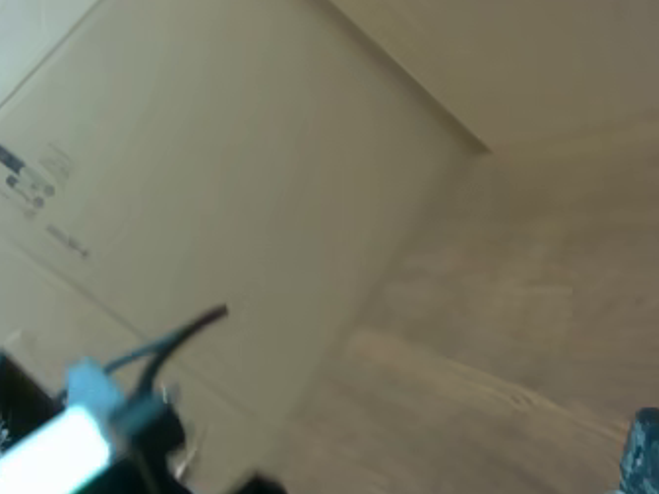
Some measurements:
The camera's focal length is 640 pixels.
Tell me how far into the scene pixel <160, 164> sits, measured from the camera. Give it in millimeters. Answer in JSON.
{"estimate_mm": 1028}
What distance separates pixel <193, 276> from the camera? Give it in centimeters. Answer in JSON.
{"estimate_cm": 104.7}
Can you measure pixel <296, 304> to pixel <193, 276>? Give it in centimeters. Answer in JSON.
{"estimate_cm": 17.9}
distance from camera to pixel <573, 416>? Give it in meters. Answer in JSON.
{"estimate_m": 0.578}
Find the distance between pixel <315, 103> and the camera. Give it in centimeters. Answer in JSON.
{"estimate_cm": 110.1}
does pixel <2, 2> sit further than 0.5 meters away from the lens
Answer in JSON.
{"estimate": true}
